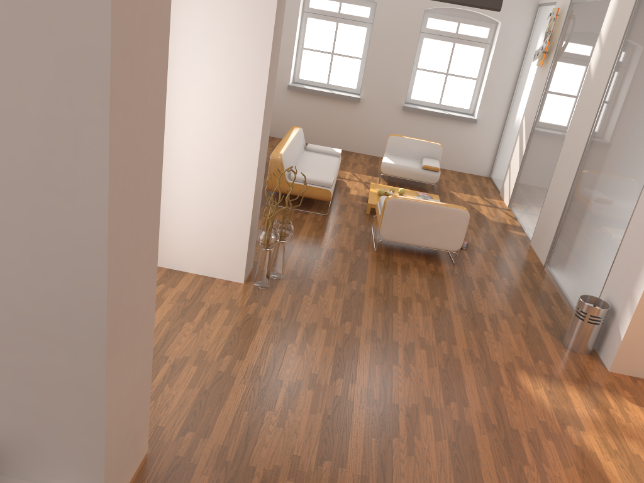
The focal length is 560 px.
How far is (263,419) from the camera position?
3.40m

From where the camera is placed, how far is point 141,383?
8.91ft

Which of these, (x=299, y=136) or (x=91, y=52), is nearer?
(x=91, y=52)

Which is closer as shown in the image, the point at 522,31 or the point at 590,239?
the point at 590,239

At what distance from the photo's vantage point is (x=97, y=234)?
202 cm

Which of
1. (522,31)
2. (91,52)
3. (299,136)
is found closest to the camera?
(91,52)

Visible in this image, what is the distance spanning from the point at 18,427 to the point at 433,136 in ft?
29.1

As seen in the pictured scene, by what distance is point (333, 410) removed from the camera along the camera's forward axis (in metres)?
3.58

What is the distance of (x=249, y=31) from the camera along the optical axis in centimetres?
419

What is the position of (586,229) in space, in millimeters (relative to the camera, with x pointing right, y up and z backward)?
(2664, 117, -5618)

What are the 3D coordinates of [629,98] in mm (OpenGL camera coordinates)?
(2882, 1340, -5222)

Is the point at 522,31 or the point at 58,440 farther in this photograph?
the point at 522,31

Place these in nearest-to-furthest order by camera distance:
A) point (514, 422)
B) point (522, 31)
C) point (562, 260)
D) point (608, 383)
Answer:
point (514, 422) → point (608, 383) → point (562, 260) → point (522, 31)

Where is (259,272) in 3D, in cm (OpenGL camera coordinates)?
(-55, -27, -490)

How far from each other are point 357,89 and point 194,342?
740 cm

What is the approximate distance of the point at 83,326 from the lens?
217 centimetres

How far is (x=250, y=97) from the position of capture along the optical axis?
437 centimetres

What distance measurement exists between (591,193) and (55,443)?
17.2 ft

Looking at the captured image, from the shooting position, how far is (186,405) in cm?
341

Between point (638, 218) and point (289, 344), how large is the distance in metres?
3.03

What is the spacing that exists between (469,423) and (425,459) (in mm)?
525

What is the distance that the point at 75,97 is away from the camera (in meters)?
1.84

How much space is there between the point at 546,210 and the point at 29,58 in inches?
246
